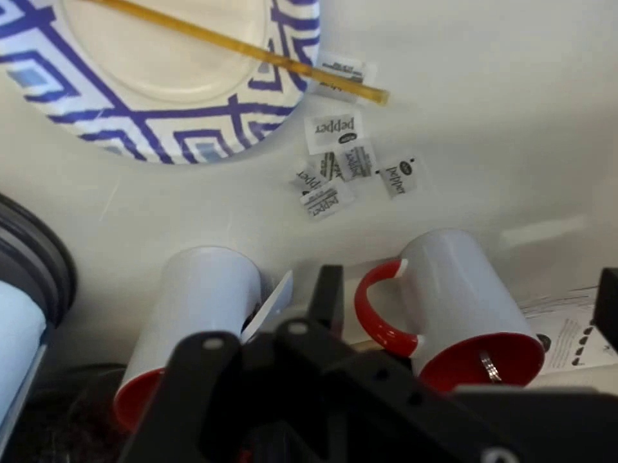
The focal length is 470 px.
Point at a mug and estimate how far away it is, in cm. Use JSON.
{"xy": [500, 357], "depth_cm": 34.1}
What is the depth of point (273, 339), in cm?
11.3
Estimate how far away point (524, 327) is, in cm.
30.6
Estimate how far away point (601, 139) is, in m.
0.343
